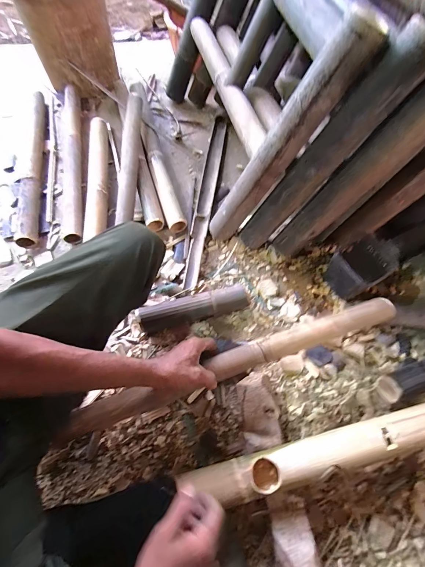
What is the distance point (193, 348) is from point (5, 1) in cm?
218.1

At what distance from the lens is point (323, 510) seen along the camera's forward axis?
0.524m

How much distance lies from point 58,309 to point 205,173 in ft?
2.050

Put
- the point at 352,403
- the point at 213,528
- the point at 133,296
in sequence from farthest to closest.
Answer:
the point at 352,403 → the point at 133,296 → the point at 213,528

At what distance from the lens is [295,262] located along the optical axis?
75.7 centimetres

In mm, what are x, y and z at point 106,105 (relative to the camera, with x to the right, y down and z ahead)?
(-384, -644, 1020)

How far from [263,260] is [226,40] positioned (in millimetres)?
660

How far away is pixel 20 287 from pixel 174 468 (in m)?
0.430

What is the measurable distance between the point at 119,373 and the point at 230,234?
19.07 inches

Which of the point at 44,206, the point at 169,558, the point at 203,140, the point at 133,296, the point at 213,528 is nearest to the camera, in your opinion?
the point at 169,558

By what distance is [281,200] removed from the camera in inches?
24.70

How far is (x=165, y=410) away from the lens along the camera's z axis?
23.38 inches

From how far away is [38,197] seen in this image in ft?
2.671

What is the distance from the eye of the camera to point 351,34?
40.9cm

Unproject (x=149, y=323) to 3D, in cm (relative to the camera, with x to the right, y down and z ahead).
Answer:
(-14.0, 8.9, 63.3)

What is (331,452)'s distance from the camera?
490mm

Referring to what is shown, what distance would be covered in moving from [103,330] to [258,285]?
40.0cm

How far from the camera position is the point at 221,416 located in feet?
1.959

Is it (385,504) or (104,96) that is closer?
(385,504)

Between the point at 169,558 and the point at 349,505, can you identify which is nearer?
the point at 169,558

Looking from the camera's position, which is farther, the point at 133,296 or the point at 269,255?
the point at 269,255

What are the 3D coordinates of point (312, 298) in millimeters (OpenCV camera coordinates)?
(257, 37, 722)

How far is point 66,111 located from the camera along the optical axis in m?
0.992
